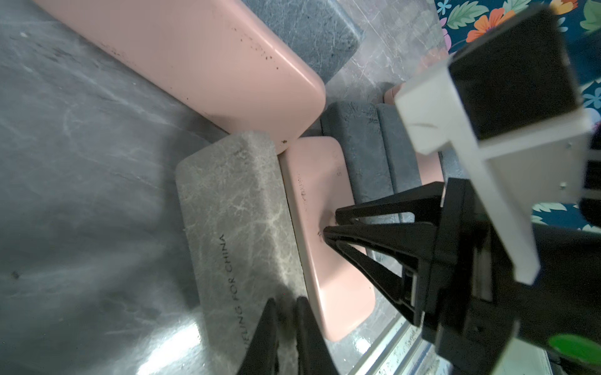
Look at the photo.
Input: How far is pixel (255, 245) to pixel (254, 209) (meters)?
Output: ~0.016 m.
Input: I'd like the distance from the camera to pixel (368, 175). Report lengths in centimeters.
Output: ~21.4 cm.
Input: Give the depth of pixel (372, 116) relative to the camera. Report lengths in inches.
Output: ~9.2 in.
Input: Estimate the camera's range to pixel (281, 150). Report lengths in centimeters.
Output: ~16.6 cm.
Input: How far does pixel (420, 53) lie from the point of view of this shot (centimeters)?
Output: ~42.0 cm.
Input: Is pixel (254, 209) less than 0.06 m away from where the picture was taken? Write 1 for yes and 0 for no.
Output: 0
